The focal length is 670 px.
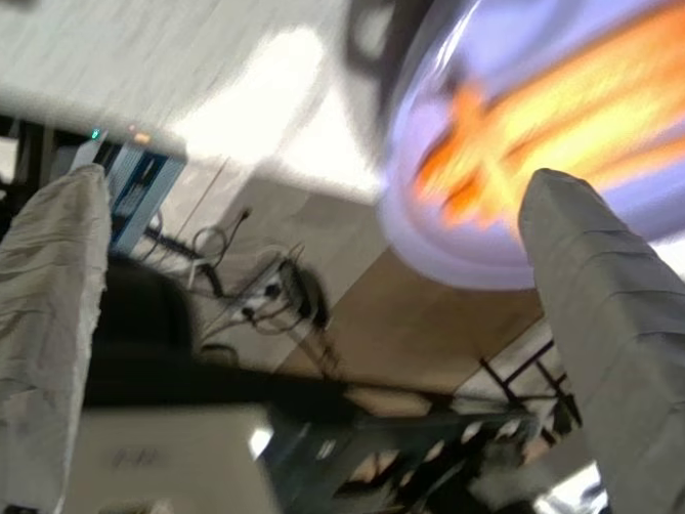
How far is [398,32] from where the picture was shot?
191 millimetres

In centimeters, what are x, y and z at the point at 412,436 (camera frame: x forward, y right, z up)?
(51.9, 5.1, -13.6)

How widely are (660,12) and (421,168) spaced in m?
0.092

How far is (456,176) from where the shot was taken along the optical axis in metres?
0.246

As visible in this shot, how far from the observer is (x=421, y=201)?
24.3 cm

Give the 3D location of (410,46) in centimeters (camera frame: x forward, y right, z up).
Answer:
(19.6, 1.9, 6.1)

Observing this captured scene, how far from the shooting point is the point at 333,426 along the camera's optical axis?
1.486ft

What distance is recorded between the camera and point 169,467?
35.8 centimetres

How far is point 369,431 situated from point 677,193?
253 mm

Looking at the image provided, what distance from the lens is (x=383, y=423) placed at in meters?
0.488

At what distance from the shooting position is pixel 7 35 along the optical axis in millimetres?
142

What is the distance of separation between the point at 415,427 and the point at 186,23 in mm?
413

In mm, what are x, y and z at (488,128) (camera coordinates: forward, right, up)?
(237, 50, 44)

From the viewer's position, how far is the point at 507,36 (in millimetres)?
209

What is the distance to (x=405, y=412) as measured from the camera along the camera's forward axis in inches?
19.98

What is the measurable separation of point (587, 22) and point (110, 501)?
0.298 metres
